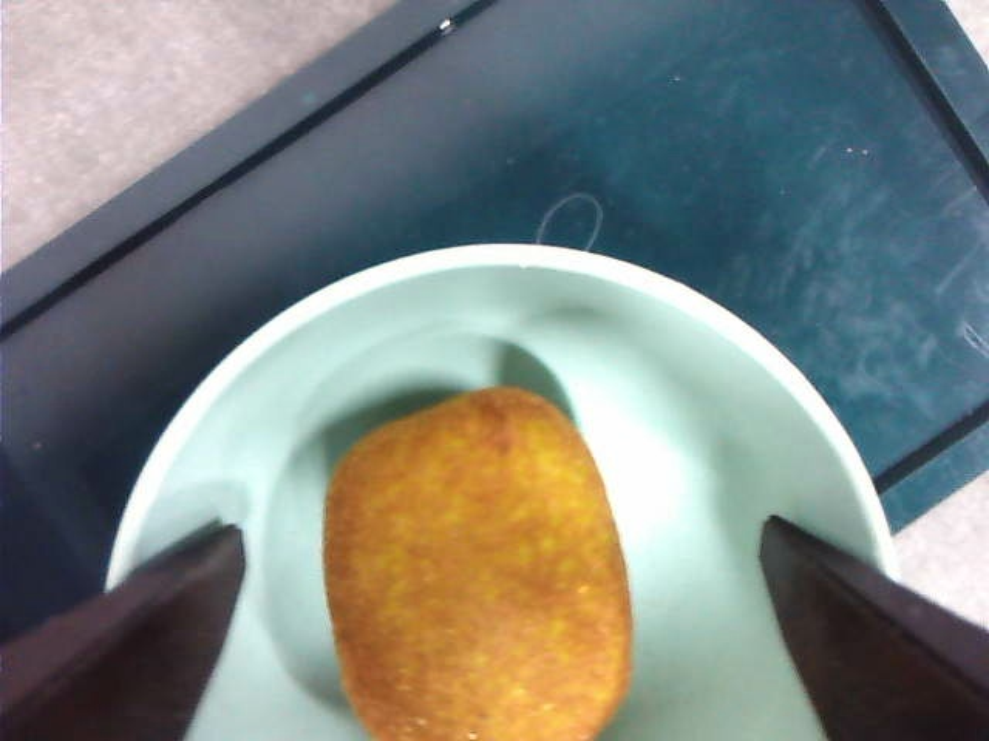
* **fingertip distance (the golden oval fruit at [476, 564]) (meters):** 0.008
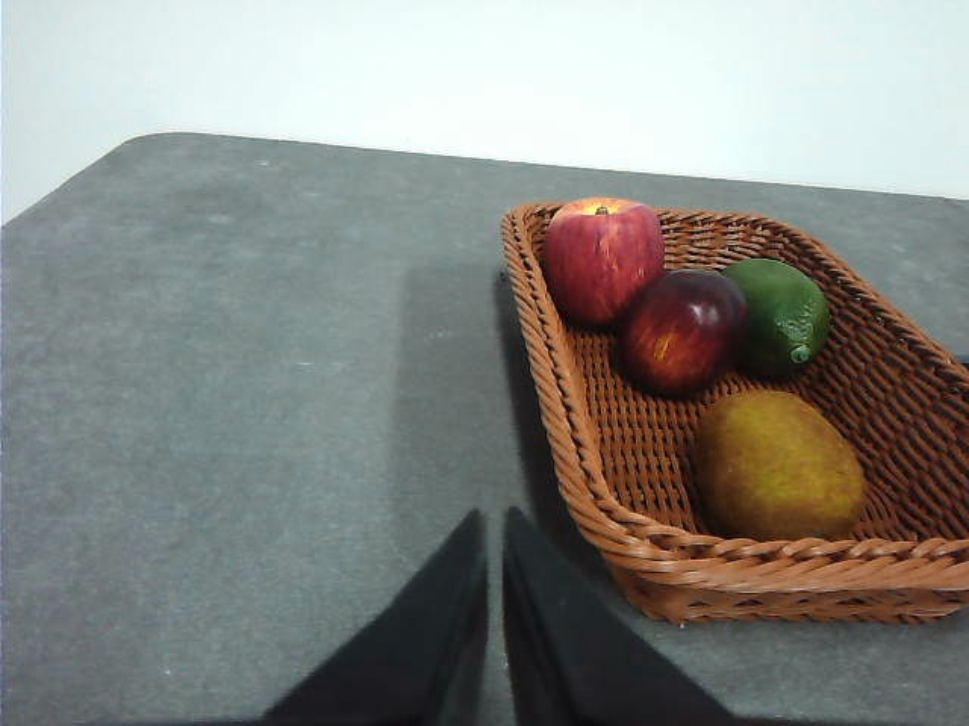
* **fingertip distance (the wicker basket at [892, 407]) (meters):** 0.271
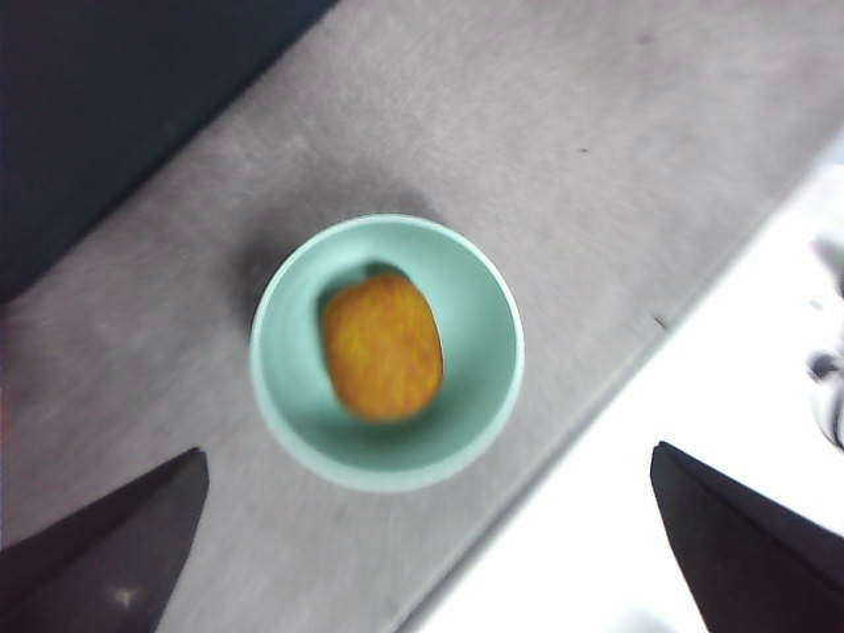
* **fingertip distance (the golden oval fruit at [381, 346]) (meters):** 0.153
